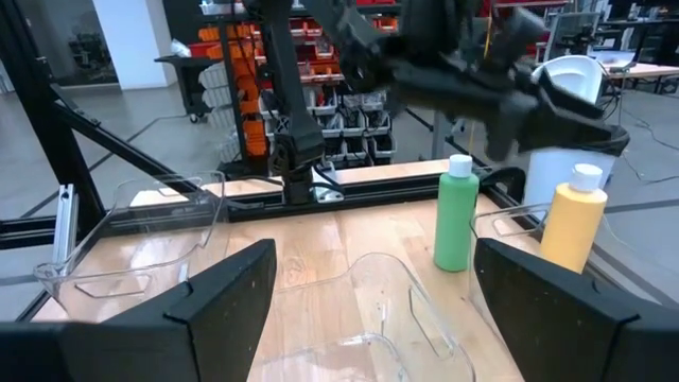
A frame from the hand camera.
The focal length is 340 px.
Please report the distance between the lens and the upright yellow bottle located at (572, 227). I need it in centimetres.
38.4 cm

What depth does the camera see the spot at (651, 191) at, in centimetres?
231.3 cm

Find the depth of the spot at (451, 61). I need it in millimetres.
350 mm

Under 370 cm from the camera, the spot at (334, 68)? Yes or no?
Yes

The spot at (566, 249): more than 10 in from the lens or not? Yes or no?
Yes

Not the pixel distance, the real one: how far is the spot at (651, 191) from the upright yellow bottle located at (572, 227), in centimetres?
267.9 cm

